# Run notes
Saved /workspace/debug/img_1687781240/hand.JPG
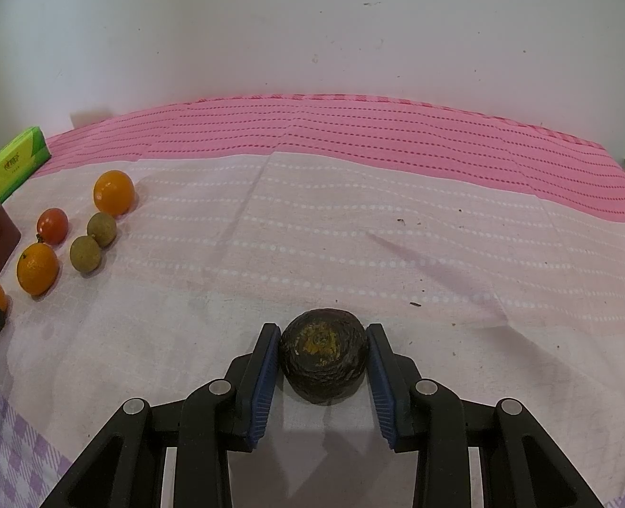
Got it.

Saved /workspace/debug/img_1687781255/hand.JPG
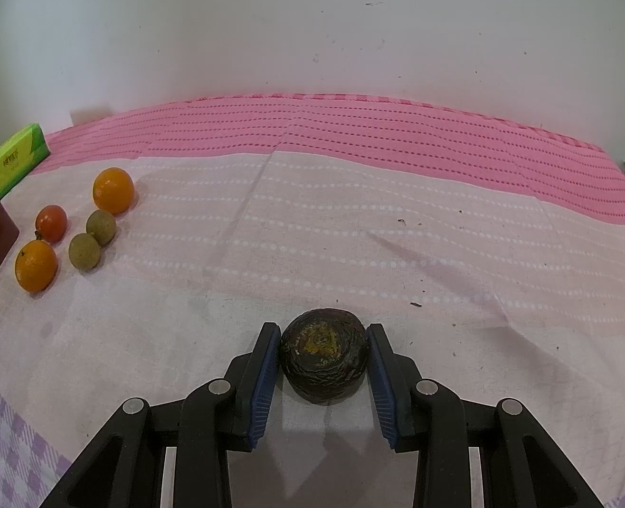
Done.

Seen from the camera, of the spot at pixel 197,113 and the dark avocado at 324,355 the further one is the spot at pixel 197,113.
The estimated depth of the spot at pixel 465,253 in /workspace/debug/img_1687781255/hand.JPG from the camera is 0.159 metres.
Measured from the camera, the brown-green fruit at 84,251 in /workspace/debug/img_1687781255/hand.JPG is 0.143 metres away.
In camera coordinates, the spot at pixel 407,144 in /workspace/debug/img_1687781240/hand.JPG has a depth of 0.239 metres.
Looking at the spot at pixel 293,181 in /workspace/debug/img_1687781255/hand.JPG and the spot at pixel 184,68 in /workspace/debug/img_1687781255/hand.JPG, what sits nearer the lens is the spot at pixel 293,181 in /workspace/debug/img_1687781255/hand.JPG.
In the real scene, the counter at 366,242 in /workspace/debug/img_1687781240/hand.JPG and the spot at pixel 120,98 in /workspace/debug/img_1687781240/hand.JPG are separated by 0.441 metres, point to point.
